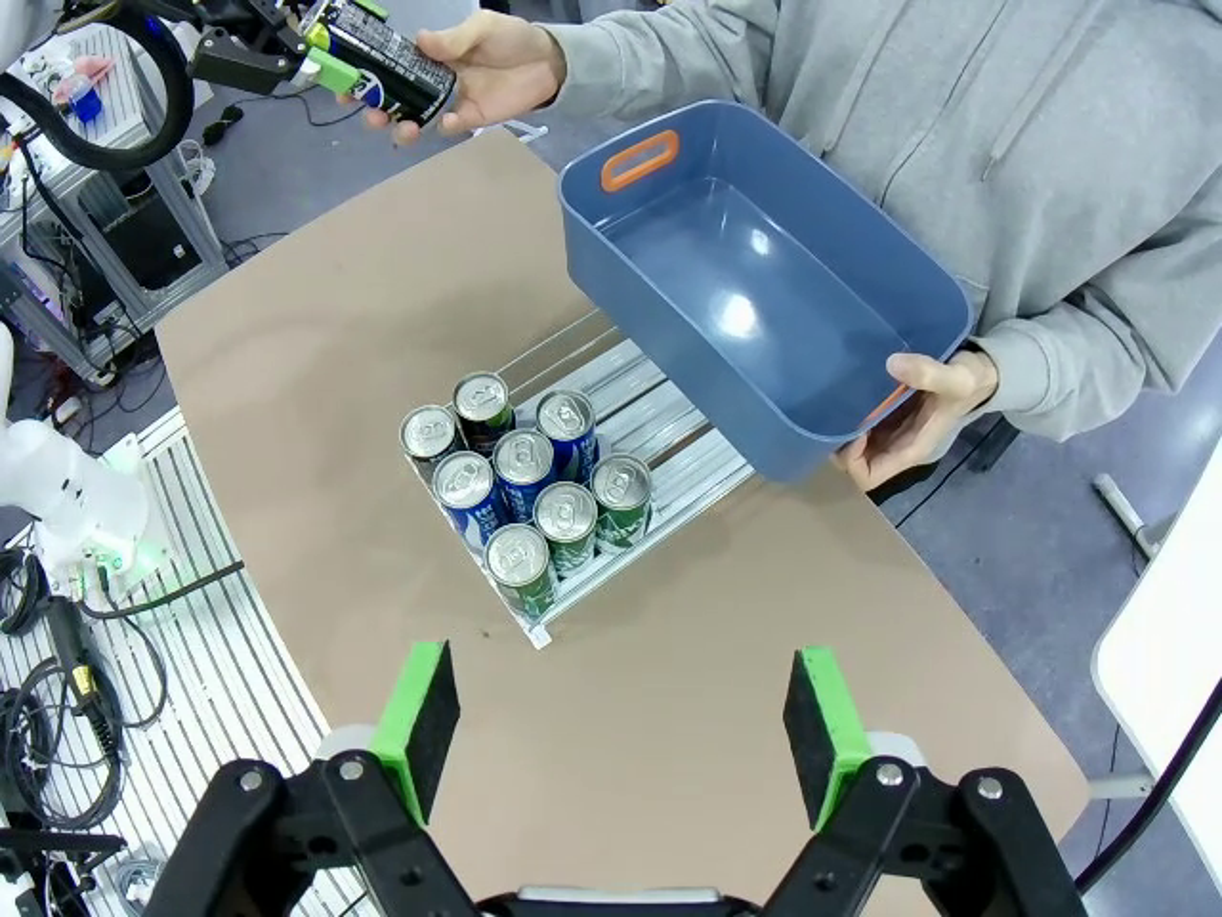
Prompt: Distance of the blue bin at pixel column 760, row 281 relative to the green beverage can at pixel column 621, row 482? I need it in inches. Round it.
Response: 8 inches.

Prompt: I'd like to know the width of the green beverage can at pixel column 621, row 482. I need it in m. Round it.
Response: 0.04 metres.

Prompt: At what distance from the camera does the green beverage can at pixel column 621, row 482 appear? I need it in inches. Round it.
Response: 22 inches.

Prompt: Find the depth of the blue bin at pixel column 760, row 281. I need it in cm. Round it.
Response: 54 centimetres.

